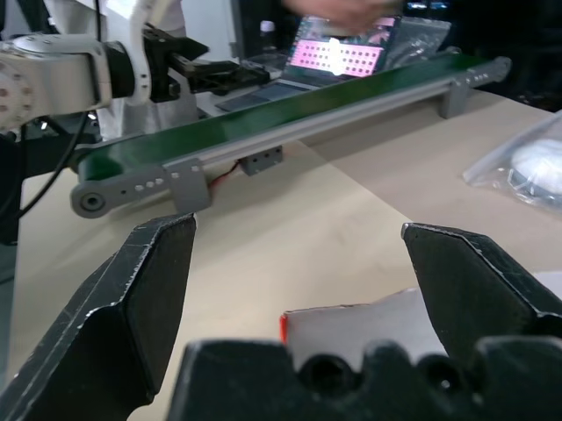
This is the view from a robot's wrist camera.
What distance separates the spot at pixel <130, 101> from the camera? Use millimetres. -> 341 mm
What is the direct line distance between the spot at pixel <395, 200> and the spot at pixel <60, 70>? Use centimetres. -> 34.3 cm
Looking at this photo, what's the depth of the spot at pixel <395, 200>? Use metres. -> 0.391 m
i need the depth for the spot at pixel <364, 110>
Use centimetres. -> 45.7 cm
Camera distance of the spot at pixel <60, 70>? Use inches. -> 10.7 in
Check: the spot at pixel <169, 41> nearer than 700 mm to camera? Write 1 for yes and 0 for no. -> 1
